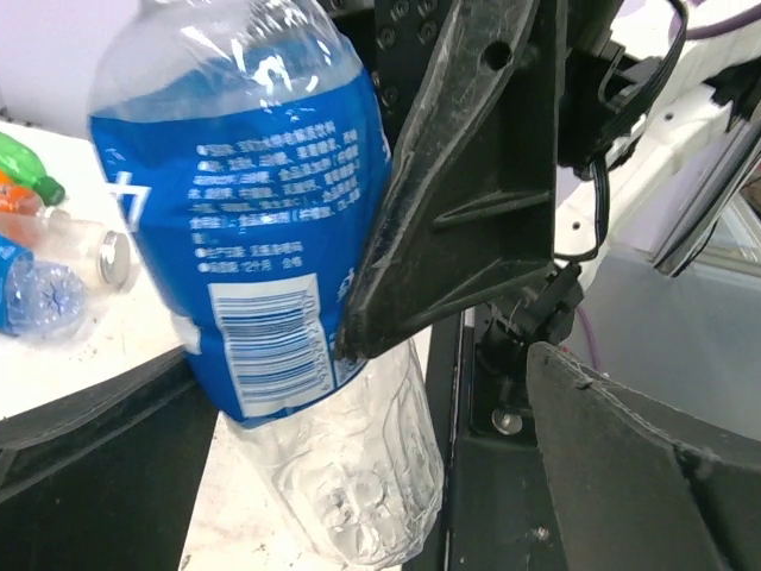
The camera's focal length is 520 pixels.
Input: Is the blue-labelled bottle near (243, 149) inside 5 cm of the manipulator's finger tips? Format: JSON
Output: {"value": false}
